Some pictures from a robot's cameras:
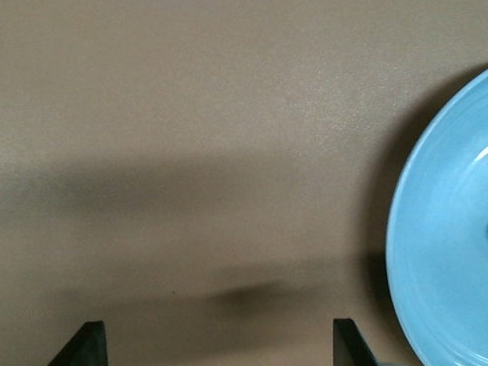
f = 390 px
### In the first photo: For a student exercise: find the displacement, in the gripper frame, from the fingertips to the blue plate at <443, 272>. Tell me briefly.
About 11.6 centimetres to the right, 0.8 centimetres up and 4.0 centimetres forward.

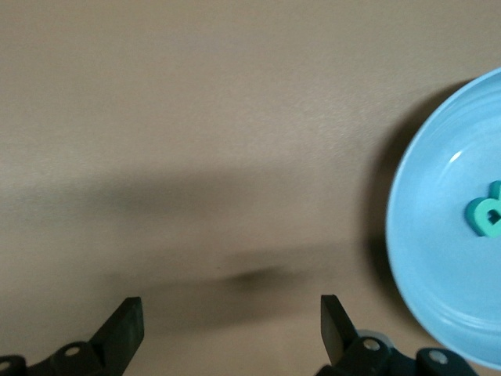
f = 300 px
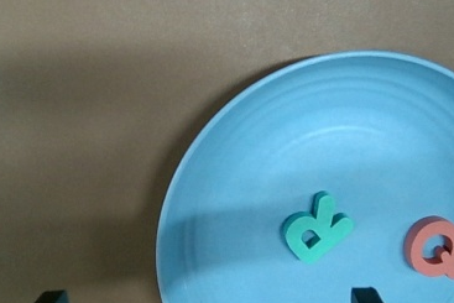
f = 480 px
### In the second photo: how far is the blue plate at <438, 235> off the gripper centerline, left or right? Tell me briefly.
13.7 centimetres to the right, approximately.

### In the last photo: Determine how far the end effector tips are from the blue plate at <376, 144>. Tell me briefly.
approx 12.8 centimetres

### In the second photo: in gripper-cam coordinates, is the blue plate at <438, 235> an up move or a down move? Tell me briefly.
Up, in the image.

